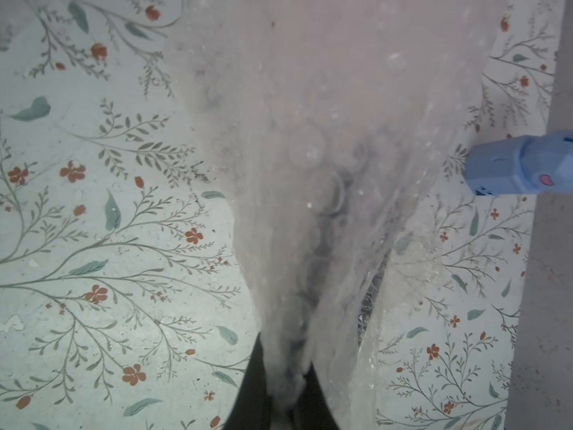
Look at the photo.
What's the straight distance from the surface at (550, 137) over to the surface at (42, 415) in cm?
Estimated: 50.8 centimetres.
How far from the surface at (224, 361) is the surface at (129, 18) in cm?
Close to 30.0 centimetres.
Could you estimate how far the surface at (129, 18) is from the camera in cm?
The camera is 19.7 centimetres from the surface at (129, 18).
Tell me the distance between the camera and the surface at (224, 361). Give it in cm.
The depth is 23.6 centimetres.
From where this photo was taken, how far away is the surface at (550, 137) in cm?
23.3 centimetres from the camera.
